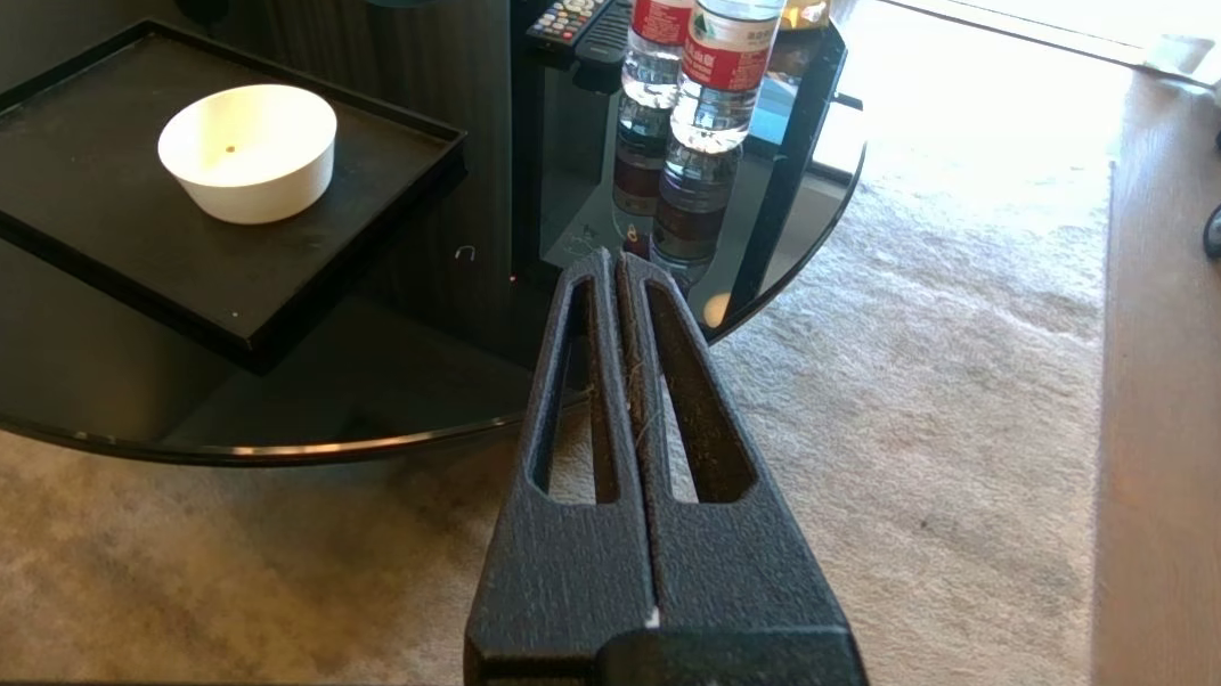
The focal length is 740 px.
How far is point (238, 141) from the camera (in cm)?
56.1
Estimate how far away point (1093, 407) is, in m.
0.971
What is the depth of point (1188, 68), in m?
1.497
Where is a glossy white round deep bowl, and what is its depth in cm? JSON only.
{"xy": [247, 143], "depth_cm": 56.4}
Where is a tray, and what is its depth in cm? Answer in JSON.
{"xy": [39, 165], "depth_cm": 55.0}
